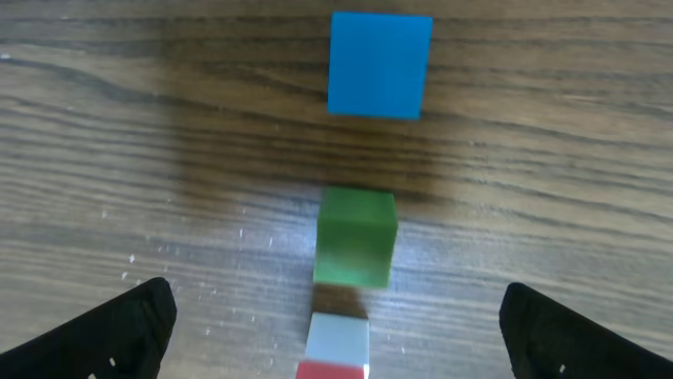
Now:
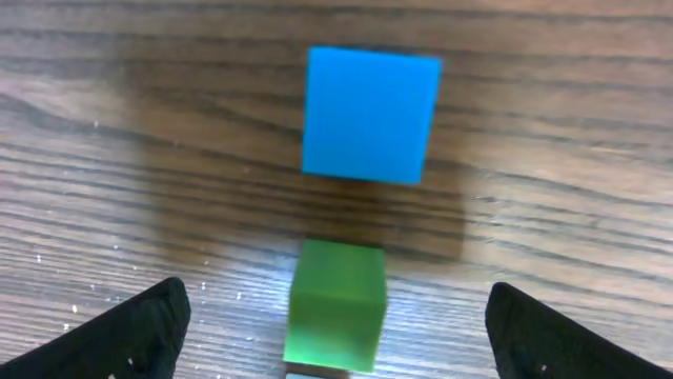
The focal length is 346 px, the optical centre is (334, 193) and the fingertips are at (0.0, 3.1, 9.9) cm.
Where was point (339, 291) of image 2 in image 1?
[358, 217]
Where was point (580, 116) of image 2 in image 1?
[552, 68]
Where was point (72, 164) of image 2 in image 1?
[134, 129]
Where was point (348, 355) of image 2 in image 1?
[367, 272]
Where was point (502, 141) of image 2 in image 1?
[488, 93]
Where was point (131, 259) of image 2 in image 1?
[181, 211]
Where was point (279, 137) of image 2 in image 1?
[304, 98]
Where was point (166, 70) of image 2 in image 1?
[213, 46]
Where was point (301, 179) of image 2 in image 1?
[322, 134]
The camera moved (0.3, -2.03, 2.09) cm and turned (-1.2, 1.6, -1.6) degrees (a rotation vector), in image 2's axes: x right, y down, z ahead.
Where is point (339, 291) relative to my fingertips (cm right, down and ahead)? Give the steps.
Match in image 1: (358, 217)
Lens distortion: small
Without the rotation = (358, 217) rotated by (1.2, -1.6, 1.6) degrees = (348, 210)
Parallax in y = 210 - 291 = -81 px
Pixels from centre = 210 - 193 = 17 px
Depth = (focal length × move down - pixels from centre × move ahead) / parallax = (346 × (-2.03) - 17 × 2.09) / (-81) = (-702.38 - 35.53) / (-81) = -737.91 / (-81) = 9.1 cm
Right of the camera = (x - centre x) × depth / focal length = (339 - 334) × 9.1 / 346 = 0.1 cm
Down from the camera = (y - centre y) × depth / focal length = (291 - 193) × 9.1 / 346 = 2.6 cm
From the fingertips = (right, down, depth) - fingertips = (0.1, 2.6, 9.1) - (0.0, 3.1, 9.9) = (0.1, -0.5, -0.8) cm
Would the fingertips close on that exact spot? yes
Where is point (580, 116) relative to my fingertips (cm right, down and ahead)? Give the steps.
Match in image 1: (552, 68)
Lens distortion: small
Without the rotation = (552, 68) rotated by (1.2, -1.6, 1.6) degrees = (544, 68)
Parallax in y = 68 - 116 = -48 px
Pixels from centre = 68 - 193 = -125 px
Depth = (focal length × move down - pixels from centre × move ahead) / parallax = (346 × (-2.03) - (-125) × 2.09) / (-48) = (-702.38 - (-261.25)) / (-48) = -441.13 / (-48) = 9.2 cm
Right of the camera = (x - centre x) × depth / focal length = (580 - 334) × 9.2 / 346 = 6.5 cm
Down from the camera = (y - centre y) × depth / focal length = (116 - 193) × 9.2 / 346 = -2.0 cm
From the fingertips = (right, down, depth) - fingertips = (6.5, -2.0, 9.2) - (0.0, 3.1, 9.9) = (6.5, -5.1, -0.7) cm
Would the fingertips close on that exact spot? no
